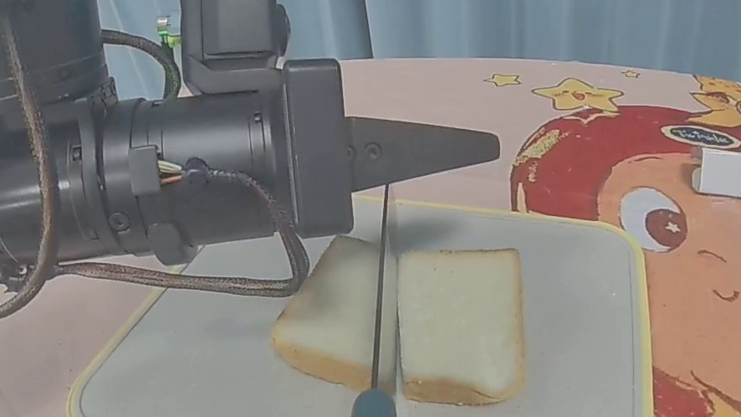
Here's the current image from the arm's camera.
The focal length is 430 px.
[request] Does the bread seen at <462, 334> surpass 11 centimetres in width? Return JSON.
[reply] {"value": false}
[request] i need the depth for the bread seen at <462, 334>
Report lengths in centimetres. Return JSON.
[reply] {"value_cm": 18}
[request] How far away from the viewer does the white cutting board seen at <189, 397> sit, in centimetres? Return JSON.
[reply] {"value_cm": 19}
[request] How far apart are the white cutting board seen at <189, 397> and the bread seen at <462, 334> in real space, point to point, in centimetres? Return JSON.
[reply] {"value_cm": 13}
